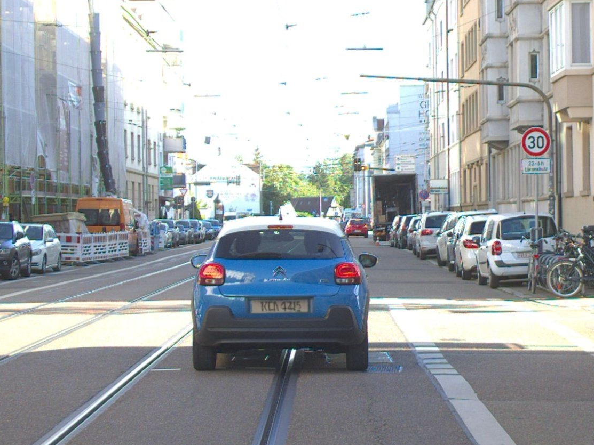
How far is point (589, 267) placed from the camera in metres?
32.0

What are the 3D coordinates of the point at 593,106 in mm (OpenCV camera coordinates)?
(8118, -3161, 49986)

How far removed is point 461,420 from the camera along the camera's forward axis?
44.3 ft

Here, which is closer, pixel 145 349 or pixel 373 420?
pixel 373 420

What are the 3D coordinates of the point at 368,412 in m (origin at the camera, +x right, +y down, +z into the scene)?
(0.55, 1.46, 14.12)

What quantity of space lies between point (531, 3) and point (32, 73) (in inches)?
684

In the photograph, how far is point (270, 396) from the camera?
15.4 meters

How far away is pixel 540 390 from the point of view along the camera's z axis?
51.9 feet

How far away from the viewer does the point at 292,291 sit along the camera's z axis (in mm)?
16664

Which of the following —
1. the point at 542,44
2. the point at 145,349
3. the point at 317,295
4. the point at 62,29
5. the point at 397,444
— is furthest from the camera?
the point at 62,29

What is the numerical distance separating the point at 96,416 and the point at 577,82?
38.8 meters

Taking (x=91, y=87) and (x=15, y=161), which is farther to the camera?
(x=91, y=87)

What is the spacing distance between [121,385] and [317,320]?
73.3 inches

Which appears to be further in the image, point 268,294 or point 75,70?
point 75,70

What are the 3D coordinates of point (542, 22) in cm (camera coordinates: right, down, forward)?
(825, -671, 6141)

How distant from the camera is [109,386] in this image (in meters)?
16.5

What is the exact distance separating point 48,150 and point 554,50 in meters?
19.0

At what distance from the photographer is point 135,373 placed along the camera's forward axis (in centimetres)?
1787

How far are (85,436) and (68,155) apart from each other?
6067cm

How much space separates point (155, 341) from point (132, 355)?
6.44 feet

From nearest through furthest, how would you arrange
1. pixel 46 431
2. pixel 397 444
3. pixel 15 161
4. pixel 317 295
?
pixel 397 444, pixel 46 431, pixel 317 295, pixel 15 161

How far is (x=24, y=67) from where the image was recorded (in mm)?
62460

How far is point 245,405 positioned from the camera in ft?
48.2
